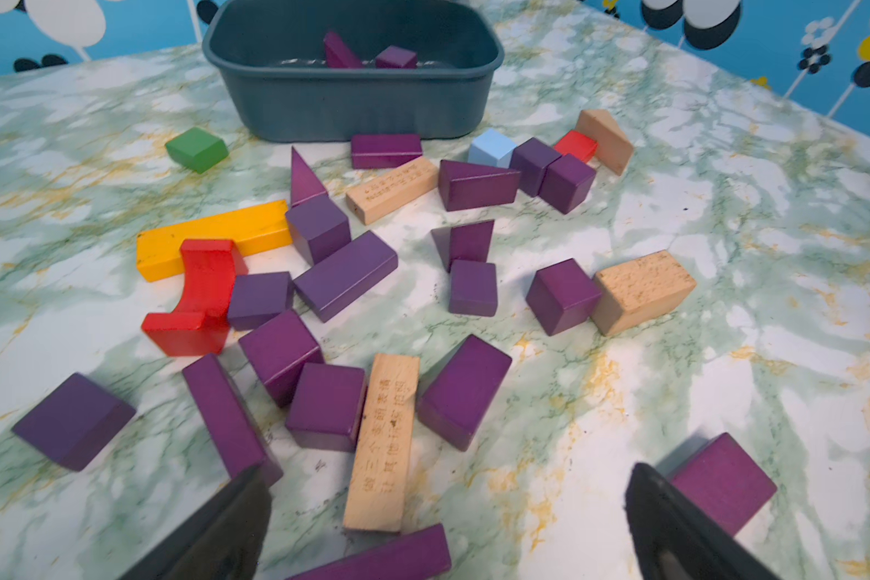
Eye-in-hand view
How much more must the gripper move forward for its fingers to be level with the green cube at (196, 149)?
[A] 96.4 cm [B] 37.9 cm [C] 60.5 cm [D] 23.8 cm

[D]

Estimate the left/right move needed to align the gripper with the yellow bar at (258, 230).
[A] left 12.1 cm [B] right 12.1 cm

[A]

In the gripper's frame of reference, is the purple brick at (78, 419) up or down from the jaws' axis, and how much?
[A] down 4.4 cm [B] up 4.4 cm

[A]

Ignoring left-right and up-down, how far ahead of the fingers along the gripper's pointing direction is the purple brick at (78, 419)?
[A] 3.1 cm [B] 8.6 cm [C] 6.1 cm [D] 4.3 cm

[C]

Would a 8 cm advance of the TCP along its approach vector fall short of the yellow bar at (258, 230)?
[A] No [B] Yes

[B]

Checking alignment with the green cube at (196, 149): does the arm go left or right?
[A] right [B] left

[B]

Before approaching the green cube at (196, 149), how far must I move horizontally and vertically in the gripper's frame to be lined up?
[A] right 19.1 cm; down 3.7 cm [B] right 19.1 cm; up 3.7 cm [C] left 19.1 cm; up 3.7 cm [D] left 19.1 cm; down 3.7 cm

[C]

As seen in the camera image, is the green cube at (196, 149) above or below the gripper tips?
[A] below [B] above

[B]

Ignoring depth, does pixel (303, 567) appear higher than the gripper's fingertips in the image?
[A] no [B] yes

[A]

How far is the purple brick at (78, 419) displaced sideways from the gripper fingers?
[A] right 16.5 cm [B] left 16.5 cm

[B]

